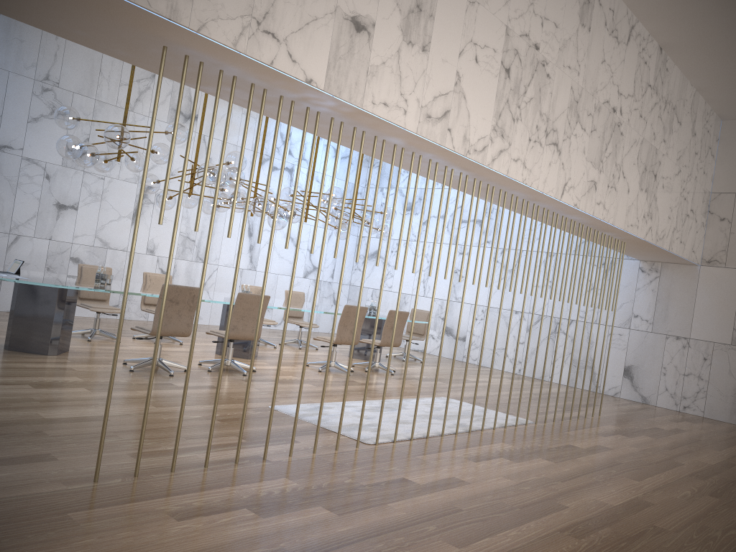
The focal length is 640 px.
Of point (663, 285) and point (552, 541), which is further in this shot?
point (663, 285)

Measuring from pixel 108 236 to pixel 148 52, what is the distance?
27.0 feet

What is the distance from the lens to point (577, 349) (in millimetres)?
12048

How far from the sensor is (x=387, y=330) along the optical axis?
978cm

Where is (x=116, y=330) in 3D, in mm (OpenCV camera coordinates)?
(-3978, 859, 10093)

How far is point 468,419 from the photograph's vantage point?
700cm

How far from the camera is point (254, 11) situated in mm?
3649

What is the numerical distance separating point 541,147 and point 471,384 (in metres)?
4.83

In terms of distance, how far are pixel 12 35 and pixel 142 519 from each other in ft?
31.1

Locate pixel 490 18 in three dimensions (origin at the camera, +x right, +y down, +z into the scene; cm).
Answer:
(104, -219, 541)

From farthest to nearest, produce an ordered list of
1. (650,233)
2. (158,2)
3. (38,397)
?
(650,233), (38,397), (158,2)

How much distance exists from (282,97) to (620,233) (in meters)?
5.88

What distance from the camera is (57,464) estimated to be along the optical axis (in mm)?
3703

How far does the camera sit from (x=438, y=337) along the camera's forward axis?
46.5 feet

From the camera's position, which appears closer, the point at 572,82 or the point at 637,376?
the point at 572,82

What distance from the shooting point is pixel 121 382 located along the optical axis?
20.5ft

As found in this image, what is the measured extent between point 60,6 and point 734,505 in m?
5.90

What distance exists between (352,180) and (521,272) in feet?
16.5

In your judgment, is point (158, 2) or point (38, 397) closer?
point (158, 2)

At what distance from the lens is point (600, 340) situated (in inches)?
464

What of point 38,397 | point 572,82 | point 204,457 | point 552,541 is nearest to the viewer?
point 552,541

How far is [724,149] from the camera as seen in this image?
35.3 ft

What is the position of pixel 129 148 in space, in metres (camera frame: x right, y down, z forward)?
(-4.29, -2.30, 11.49)
